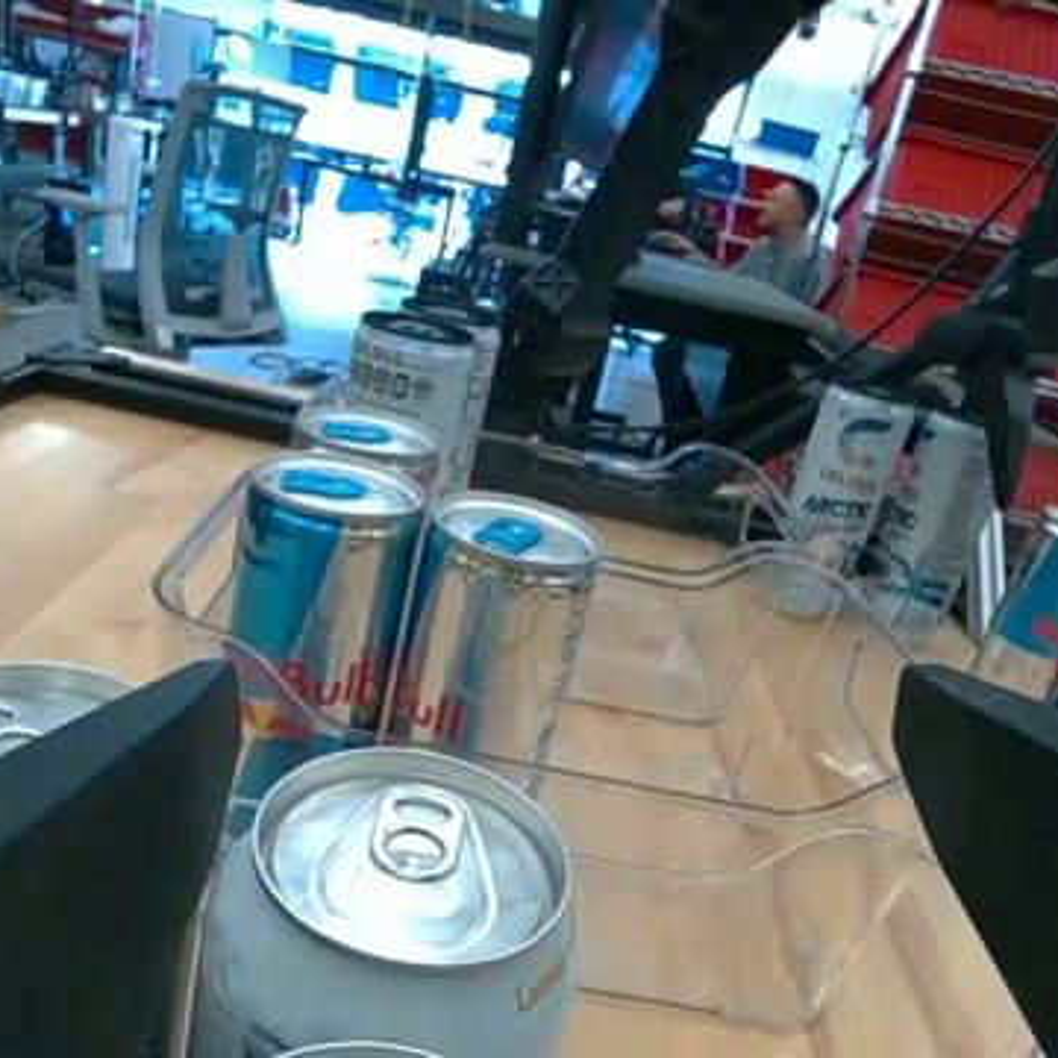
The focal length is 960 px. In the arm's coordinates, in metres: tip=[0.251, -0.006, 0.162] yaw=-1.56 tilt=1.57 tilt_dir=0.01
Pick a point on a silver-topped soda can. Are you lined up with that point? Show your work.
Silver-topped soda can: pixel (512, 553)
Spot straight below the gripper: below the image
Gap right in the image ≈ 0.003 m
Gap up in the image ≈ 0.160 m
Image right, in the arm's axes = (cos(yaw), sin(yaw)) = (cos(-1.56), sin(-1.56)) = (0.011, -1.000)
Image up, in the arm's axes = (-sin(yaw), cos(yaw)) = (1.000, 0.011)
Move = gap right × image right + gap up × image up = 0.003 × (0.011, -1.000) + 0.160 × (1.000, 0.011) = (0.160, -0.001) m
Target = tip + move = (0.251, -0.006) + (0.160, -0.001) = (0.411, -0.007) m
Length of the move = √(0.160² + (-0.001)²) = 0.160 m
Lined up (within 0.02 m)? 0.160 ≥ 0.02, so no
